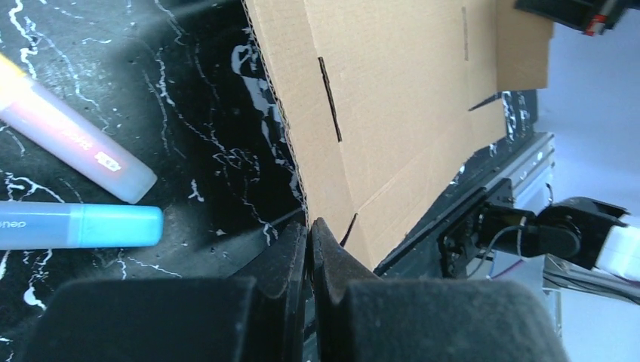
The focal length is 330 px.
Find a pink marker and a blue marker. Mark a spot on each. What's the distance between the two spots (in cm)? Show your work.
Pink marker: pixel (75, 143), depth ≈ 16.5 cm
Blue marker: pixel (83, 226), depth ≈ 16.9 cm
Gap across the image ≈ 4.3 cm
Depth gap = 16.9 - 16.5 = 0.4 cm
Distance = √(gap across the image² + depth gap²) = √(4.3² + 0.4²) = 4.3 cm
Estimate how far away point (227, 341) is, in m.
0.031
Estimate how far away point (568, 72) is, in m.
0.542
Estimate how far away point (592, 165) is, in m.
0.583
